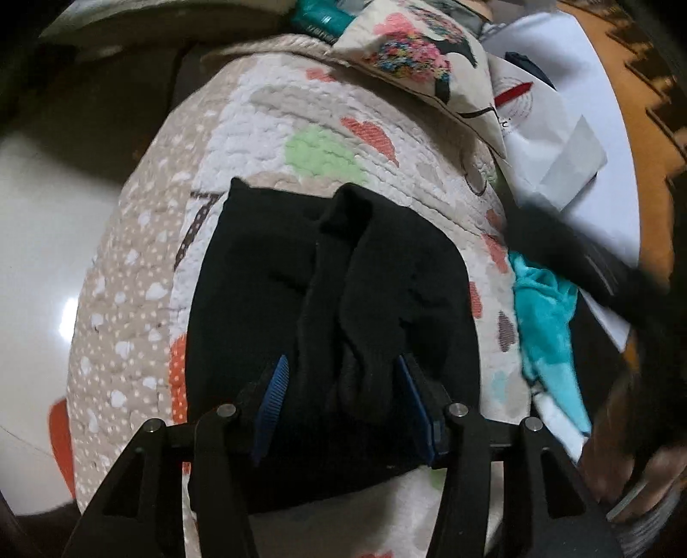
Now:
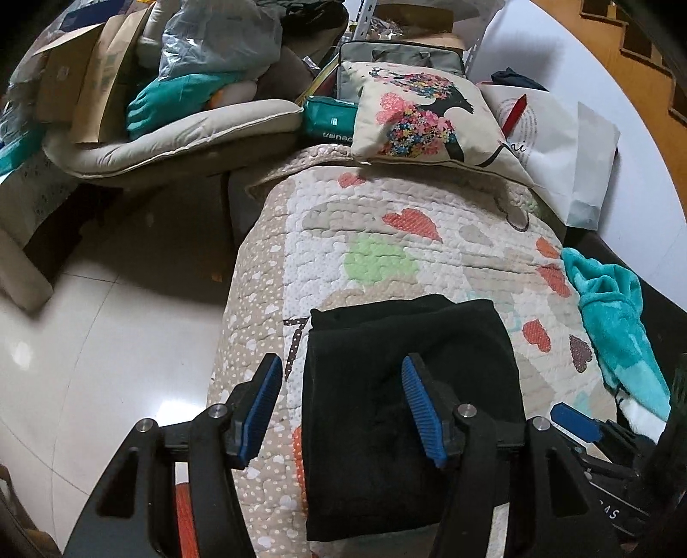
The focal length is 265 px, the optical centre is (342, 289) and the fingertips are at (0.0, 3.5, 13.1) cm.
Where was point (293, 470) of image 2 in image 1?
[167, 402]
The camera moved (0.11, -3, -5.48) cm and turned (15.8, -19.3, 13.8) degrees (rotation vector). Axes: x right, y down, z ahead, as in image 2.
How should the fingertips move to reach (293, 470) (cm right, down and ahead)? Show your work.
Same point in image 1: (167, 402)
Lens distortion: too large to triangulate
Estimated depth ≈ 16.2 cm
Right of the camera ≈ -3.7 cm
Down from the camera ≈ 13.6 cm
From the fingertips = (right, down, depth) − fingertips = (-3.7, 13.6, 16.2) − (0.0, 3.5, 13.1) = (-3.7, 10.1, 3.1) cm
Between the fingers? no
